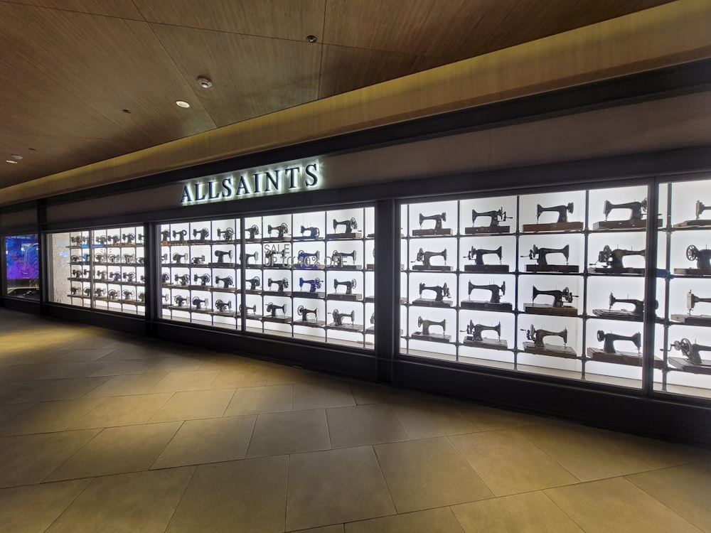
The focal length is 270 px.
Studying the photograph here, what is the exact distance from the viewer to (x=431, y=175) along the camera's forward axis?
3184 millimetres

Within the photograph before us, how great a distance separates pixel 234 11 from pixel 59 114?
3.33 meters

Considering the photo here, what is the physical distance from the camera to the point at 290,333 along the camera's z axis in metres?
4.25

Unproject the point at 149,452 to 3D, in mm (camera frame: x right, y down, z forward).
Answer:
(-1686, 1523, 2205)

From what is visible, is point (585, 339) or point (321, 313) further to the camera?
point (321, 313)

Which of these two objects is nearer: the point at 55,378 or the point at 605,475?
the point at 605,475

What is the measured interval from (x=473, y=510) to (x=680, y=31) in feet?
13.2

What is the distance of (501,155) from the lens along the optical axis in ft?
9.58

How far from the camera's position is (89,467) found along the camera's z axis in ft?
6.72

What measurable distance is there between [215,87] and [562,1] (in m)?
3.28

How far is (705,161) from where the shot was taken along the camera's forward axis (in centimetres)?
228

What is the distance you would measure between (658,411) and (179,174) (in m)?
7.04

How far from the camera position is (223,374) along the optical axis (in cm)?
371

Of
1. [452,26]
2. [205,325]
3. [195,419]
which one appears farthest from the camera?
[205,325]

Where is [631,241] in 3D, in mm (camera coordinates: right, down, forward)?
(2775, -247, 2711)

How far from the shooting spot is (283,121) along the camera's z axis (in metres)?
3.88

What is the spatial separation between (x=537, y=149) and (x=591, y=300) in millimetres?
1689

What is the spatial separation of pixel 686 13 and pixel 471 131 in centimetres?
174

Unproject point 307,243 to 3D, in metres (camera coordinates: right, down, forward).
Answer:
(-0.76, -0.36, 4.24)

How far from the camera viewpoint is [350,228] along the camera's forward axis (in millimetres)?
3865

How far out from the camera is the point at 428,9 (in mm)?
2080

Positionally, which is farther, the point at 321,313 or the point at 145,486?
the point at 321,313

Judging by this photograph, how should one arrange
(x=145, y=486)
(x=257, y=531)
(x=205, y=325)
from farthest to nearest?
(x=205, y=325) → (x=145, y=486) → (x=257, y=531)
